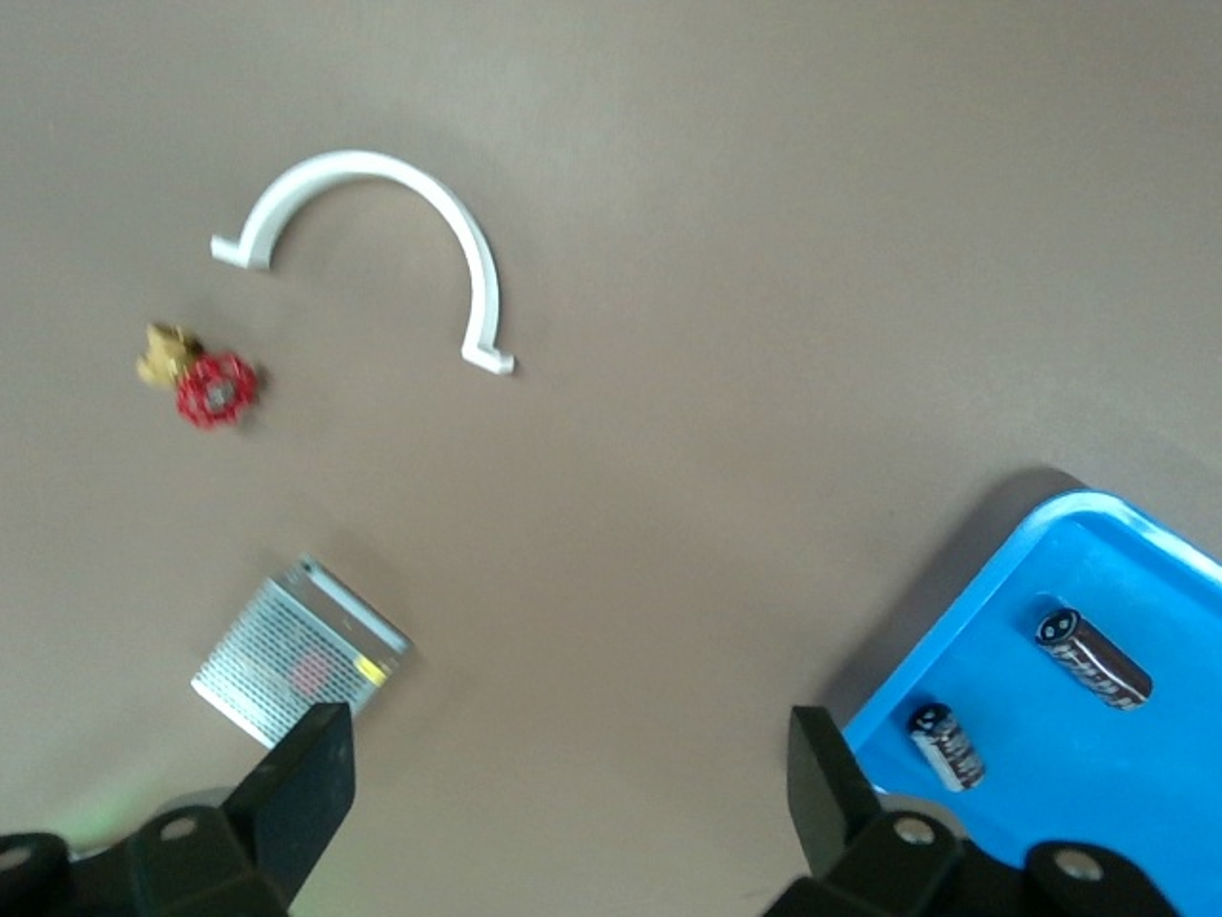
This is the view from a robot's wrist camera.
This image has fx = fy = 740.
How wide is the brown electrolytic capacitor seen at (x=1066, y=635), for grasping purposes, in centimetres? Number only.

2.9

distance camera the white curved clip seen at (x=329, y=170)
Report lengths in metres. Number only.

0.439

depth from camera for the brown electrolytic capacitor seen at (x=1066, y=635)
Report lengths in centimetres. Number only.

43.3

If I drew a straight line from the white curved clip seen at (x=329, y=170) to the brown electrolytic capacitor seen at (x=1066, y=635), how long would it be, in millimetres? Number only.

517

